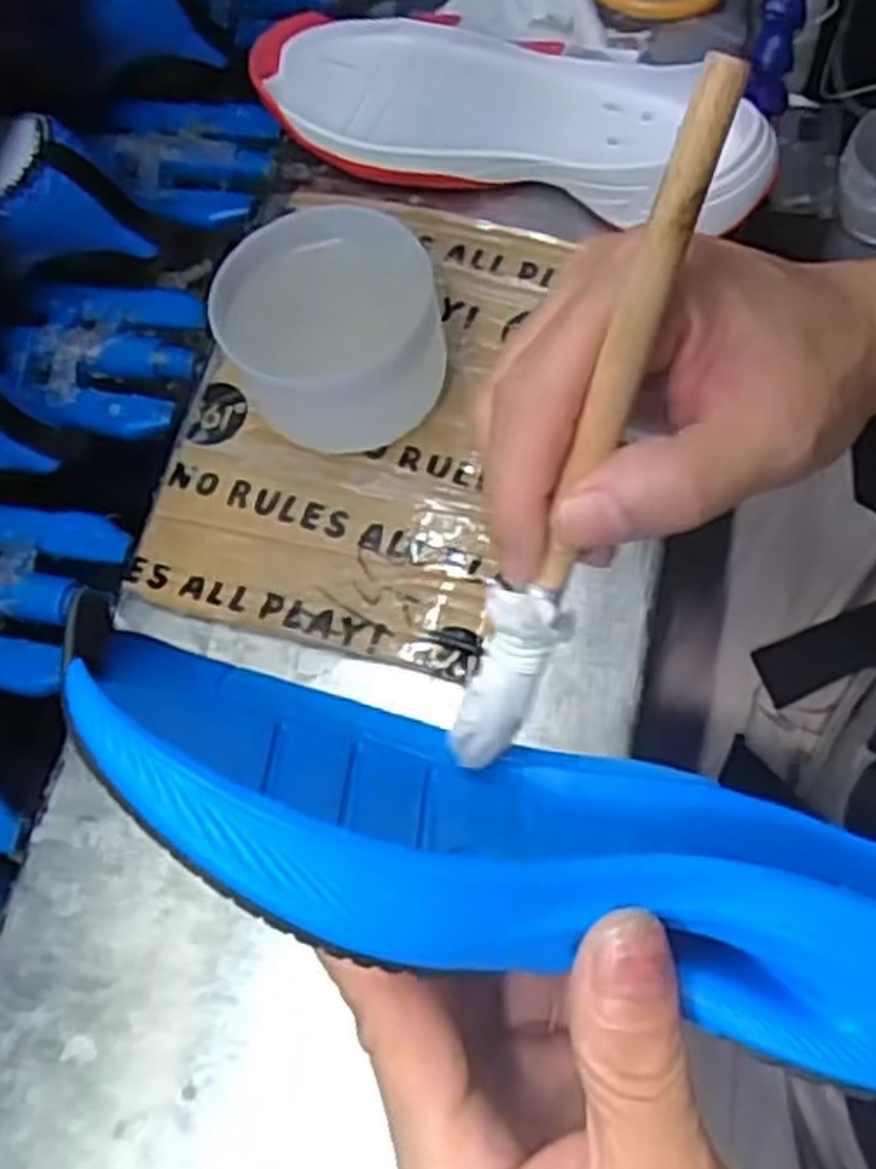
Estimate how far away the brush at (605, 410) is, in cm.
24.0
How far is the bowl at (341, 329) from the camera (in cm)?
45.6
